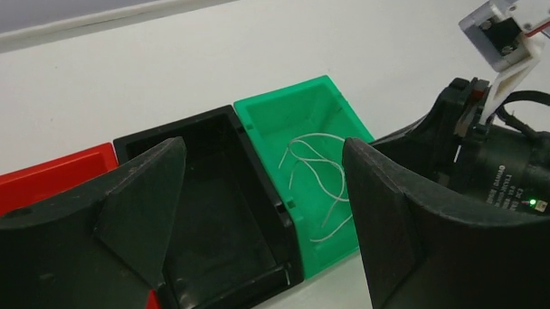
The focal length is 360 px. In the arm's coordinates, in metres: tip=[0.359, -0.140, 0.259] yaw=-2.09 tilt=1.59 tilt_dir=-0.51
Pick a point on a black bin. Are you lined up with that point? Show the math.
Black bin: pixel (233, 257)
Where the gripper would land, going straight down: (240, 286)
Gap right in the picture ≈ -0.009 m
Gap up in the picture ≈ 0.025 m
Picture right, in the arm's axes = (cos(yaw), sin(yaw)) = (cos(-2.09), sin(-2.09)) = (-0.496, -0.868)
Picture up, in the arm's axes = (-sin(yaw), cos(yaw)) = (0.868, -0.496)
Move = gap right × picture right + gap up × picture up = -0.009 × (-0.496, -0.868) + 0.025 × (0.868, -0.496) = (0.026, -0.005) m
Goal = tip + move = (0.359, -0.140) + (0.026, -0.005) = (0.385, -0.145) m
Length of the move = √(0.026² + (-0.005)²) = 0.026 m
Lined up (within 0.02 m)? 0.026 ≥ 0.02, so no
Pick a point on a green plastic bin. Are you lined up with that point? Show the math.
Green plastic bin: pixel (309, 107)
Where the gripper would land, going straight down: (240, 286)
Gap right in the picture ≈ 0.070 m
Gap up in the picture ≈ 0.193 m
Picture right, in the arm's axes = (cos(yaw), sin(yaw)) = (cos(-2.09), sin(-2.09)) = (-0.496, -0.868)
Picture up, in the arm's axes = (-sin(yaw), cos(yaw)) = (0.868, -0.496)
Move = gap right × picture right + gap up × picture up = 0.070 × (-0.496, -0.868) + 0.193 × (0.868, -0.496) = (0.133, -0.156) m
Goal = tip + move = (0.359, -0.140) + (0.133, -0.156) = (0.492, -0.296) m
Length of the move = √(0.133² + (-0.156)²) = 0.205 m
Lined up (within 0.02 m)? 0.205 ≥ 0.02, so no
